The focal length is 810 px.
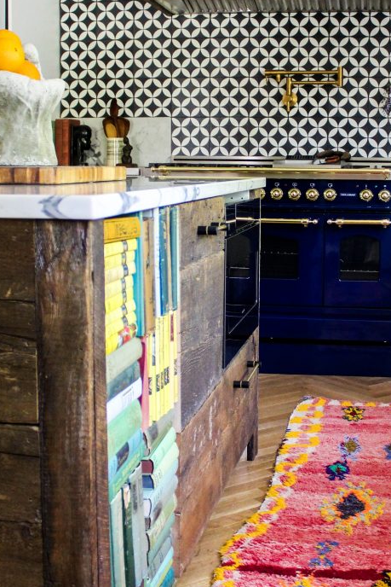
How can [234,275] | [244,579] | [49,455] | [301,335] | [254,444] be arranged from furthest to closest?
[301,335]
[254,444]
[234,275]
[244,579]
[49,455]

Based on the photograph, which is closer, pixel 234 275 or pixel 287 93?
pixel 234 275

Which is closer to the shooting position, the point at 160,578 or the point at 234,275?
the point at 160,578

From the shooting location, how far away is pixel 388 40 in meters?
4.14

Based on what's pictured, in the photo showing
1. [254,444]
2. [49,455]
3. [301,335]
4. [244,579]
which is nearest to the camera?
[49,455]

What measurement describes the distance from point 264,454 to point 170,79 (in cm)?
247

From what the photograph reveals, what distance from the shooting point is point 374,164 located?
4053mm

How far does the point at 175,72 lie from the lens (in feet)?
14.5

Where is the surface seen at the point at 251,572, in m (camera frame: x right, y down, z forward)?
(0.13, 0.62, 1.82)

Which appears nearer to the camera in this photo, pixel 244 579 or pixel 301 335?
pixel 244 579

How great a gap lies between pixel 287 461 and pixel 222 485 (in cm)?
48

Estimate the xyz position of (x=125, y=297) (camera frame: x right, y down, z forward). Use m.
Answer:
(-0.10, 0.01, 1.17)

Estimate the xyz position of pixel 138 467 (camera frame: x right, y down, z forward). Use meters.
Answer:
(-0.09, 0.26, 1.25)

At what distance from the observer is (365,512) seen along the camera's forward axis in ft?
7.00

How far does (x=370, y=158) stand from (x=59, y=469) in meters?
3.51

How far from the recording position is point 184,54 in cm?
439

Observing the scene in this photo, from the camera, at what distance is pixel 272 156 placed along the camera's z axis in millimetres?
4328

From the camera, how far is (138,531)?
4.03 feet

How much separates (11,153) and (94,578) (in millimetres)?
655

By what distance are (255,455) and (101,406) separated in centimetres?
164

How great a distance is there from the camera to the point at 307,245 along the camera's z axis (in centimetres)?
373

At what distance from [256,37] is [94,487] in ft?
12.0

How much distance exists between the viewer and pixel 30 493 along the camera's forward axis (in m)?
1.04
